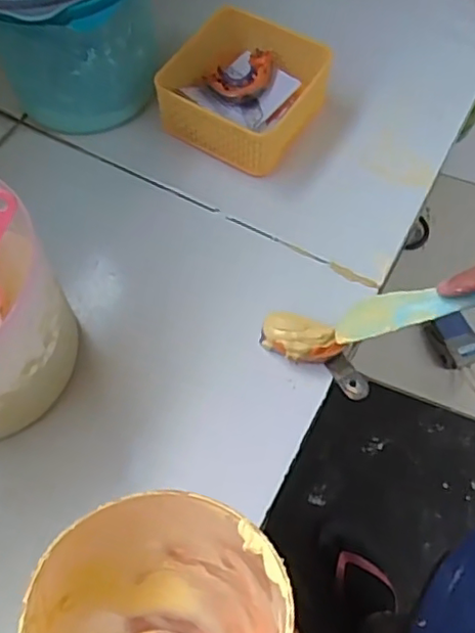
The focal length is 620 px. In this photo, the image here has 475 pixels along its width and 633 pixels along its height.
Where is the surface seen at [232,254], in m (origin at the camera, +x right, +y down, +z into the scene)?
(-0.004, -0.058, 0.568)

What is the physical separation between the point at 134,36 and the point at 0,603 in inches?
18.59

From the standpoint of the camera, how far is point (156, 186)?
0.594 m

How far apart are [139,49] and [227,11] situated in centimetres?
9.4

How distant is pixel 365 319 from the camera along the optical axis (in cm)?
44.6

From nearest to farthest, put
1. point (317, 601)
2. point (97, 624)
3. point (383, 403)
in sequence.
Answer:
1. point (97, 624)
2. point (317, 601)
3. point (383, 403)

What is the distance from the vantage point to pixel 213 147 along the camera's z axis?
585 millimetres

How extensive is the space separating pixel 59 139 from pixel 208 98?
0.514ft

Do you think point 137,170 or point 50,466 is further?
point 137,170

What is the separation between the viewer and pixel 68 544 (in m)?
0.318

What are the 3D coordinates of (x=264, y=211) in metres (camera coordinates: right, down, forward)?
(0.025, -0.099, 0.577)

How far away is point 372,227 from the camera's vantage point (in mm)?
568

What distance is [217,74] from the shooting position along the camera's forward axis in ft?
2.023

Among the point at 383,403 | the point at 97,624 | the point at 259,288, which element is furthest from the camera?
the point at 383,403

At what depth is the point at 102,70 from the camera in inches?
21.53

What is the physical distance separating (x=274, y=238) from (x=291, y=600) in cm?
33.3

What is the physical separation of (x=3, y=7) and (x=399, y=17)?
450 millimetres

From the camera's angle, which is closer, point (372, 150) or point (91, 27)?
point (91, 27)

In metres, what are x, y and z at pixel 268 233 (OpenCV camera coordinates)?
(0.029, -0.077, 0.568)

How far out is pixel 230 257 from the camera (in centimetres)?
56.8

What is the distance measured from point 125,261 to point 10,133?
0.198 metres

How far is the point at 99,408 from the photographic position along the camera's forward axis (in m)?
0.514

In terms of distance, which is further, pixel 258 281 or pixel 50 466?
pixel 258 281
